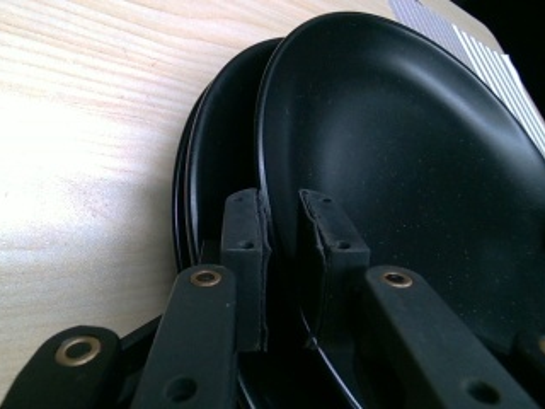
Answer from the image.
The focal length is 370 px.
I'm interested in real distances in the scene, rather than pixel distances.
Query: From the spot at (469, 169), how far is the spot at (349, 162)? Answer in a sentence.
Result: It comes to 0.090 meters.
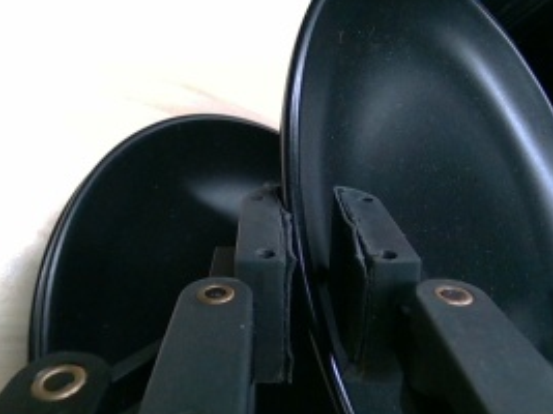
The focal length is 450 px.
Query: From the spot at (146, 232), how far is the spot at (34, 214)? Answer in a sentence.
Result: It comes to 0.042 meters.
